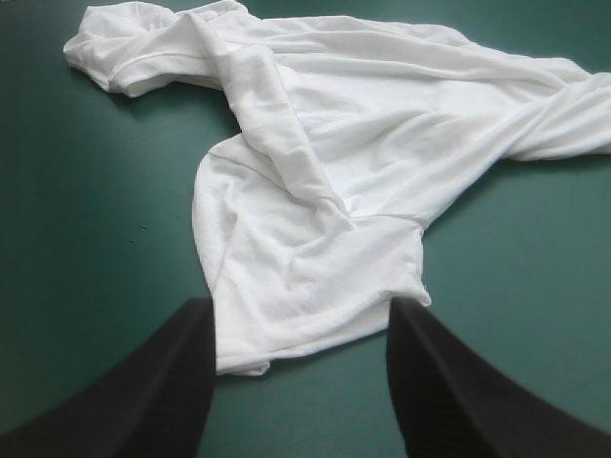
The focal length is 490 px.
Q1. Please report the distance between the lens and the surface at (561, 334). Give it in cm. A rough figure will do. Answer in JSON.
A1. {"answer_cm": 29}

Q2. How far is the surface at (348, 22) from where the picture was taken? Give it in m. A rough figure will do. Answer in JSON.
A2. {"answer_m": 0.48}

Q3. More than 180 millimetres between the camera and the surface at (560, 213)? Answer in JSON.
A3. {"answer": true}

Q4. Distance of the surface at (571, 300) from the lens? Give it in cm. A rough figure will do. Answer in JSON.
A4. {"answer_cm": 31}

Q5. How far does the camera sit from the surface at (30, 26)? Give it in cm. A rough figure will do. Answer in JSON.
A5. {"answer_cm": 53}

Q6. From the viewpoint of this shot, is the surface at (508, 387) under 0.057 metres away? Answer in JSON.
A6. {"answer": false}

